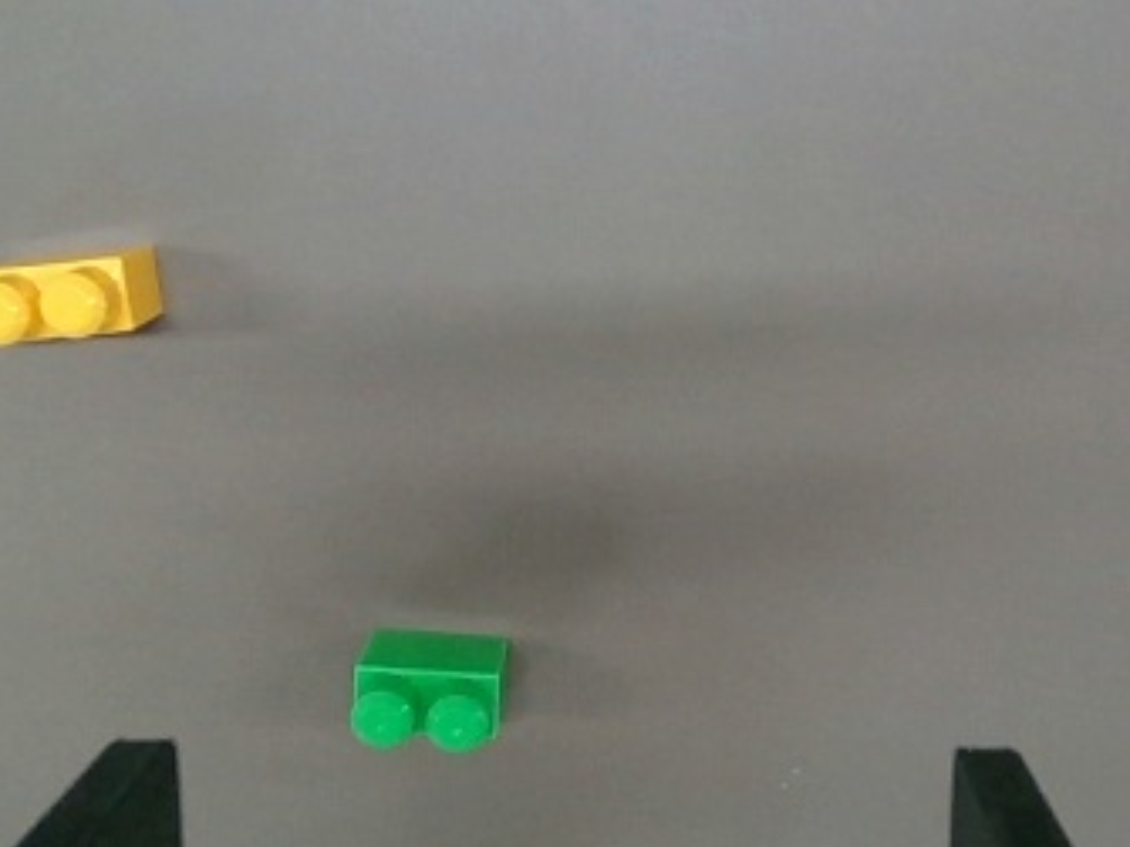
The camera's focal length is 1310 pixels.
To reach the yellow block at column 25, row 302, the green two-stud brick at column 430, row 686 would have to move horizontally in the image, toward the left.
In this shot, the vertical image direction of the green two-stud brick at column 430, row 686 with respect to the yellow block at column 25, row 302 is down.
